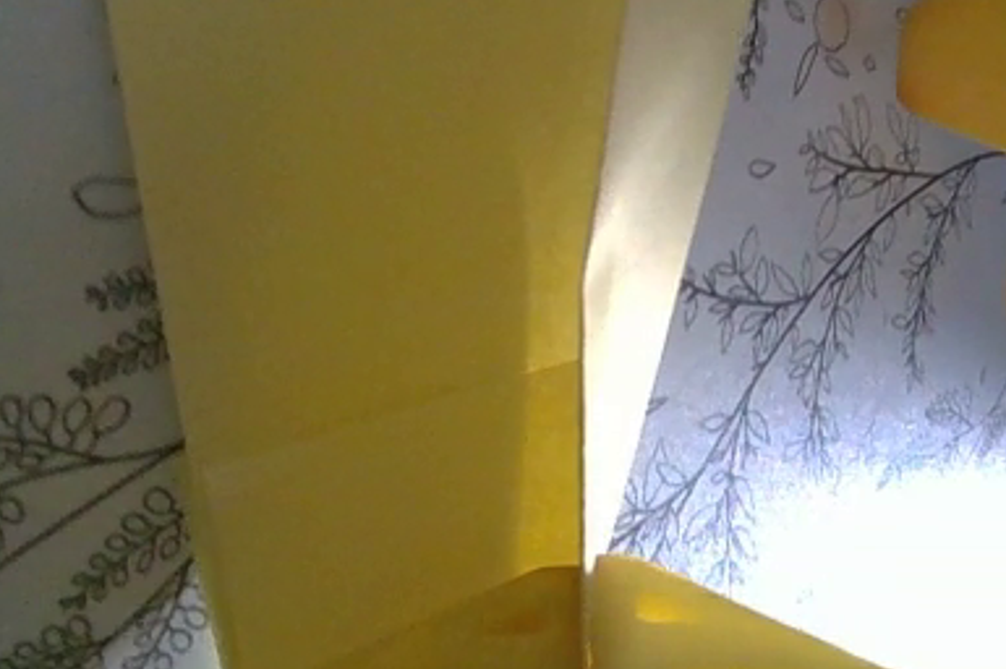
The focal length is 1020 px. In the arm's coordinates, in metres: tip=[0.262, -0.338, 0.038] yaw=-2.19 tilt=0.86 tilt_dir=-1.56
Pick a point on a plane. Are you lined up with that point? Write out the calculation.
Plane: pixel (382, 56)
Where the gripper would land if lowered straight down: (453, 562)
Gap right in the image ~ -0.010 m
Gap up in the image ~ 0.053 m
Image right, in the arm's axes = (cos(yaw), sin(yaw)) = (cos(-2.19), sin(-2.19)) = (-0.580, -0.814)
Image up, in the arm's axes = (-sin(yaw), cos(yaw)) = (0.814, -0.580)
Move = gap right * image right + gap up * image up = -0.010 * (-0.580, -0.814) + 0.053 * (0.814, -0.580) = (0.049, -0.023) m
Goal = tip + move = (0.262, -0.338) + (0.049, -0.023) = (0.311, -0.361) m
Length of the move = sqrt(0.049**2 + (-0.023)**2) = 0.054 m
Lined up (within 0.02 m)? 0.054 >= 0.02, so no
